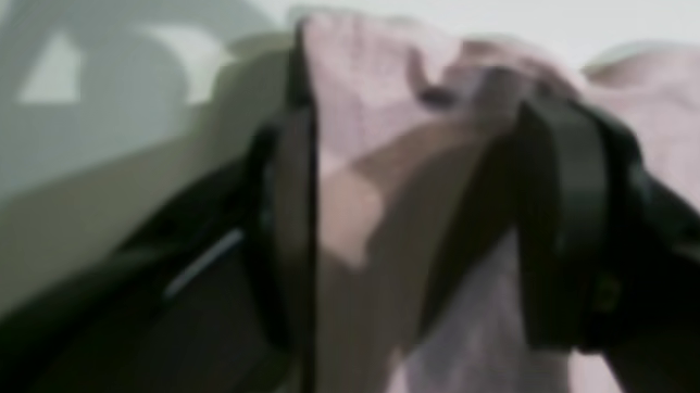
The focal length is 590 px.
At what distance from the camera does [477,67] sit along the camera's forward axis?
0.365 feet

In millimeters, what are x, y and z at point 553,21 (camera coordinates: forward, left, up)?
(113, -41, 35)

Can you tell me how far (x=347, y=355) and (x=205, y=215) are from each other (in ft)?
0.152

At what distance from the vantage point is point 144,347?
0.236 ft

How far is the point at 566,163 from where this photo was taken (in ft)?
0.263

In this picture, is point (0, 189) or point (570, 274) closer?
point (570, 274)

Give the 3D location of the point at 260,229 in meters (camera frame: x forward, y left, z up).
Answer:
(0.087, 0.012, -0.005)

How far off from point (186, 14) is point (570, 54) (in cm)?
7.4

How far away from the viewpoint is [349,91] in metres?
0.112

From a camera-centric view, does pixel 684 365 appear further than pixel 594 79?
No

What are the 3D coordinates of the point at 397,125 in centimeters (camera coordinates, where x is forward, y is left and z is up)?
(11.1, -0.9, 1.3)

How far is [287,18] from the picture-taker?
4.49 inches

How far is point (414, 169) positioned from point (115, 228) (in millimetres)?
57

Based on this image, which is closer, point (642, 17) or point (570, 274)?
point (570, 274)

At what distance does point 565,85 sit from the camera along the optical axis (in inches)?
4.39

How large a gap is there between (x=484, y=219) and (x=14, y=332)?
7.5 centimetres

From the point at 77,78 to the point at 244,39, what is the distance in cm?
3.1

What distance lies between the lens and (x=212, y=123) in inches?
4.57

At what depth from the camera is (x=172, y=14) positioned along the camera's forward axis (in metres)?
0.114

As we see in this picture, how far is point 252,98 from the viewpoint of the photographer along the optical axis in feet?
0.379
